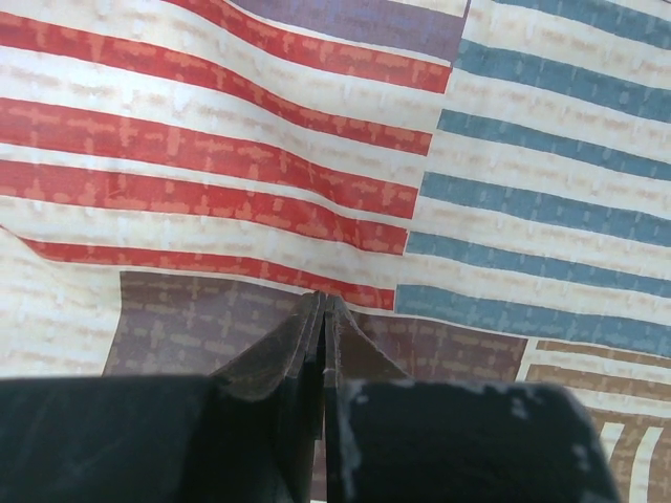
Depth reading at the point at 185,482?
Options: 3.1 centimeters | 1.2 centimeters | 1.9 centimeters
3.1 centimeters
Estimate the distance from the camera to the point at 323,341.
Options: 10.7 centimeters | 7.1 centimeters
10.7 centimeters
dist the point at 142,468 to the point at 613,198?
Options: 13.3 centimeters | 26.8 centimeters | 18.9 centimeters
18.9 centimeters
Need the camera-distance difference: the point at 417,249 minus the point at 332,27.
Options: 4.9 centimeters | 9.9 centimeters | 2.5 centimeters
2.5 centimeters
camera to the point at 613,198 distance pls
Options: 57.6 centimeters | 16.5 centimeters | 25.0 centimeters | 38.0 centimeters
16.5 centimeters
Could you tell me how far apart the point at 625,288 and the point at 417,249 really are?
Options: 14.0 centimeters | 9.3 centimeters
9.3 centimeters
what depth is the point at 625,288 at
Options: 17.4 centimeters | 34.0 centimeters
17.4 centimeters
